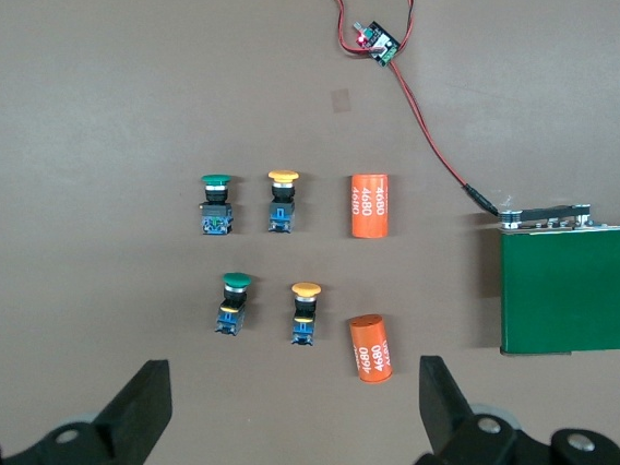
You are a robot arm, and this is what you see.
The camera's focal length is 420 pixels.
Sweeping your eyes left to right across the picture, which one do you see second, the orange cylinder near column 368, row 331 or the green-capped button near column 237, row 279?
The orange cylinder.
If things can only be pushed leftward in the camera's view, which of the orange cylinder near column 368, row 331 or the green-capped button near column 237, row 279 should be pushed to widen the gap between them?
The green-capped button.
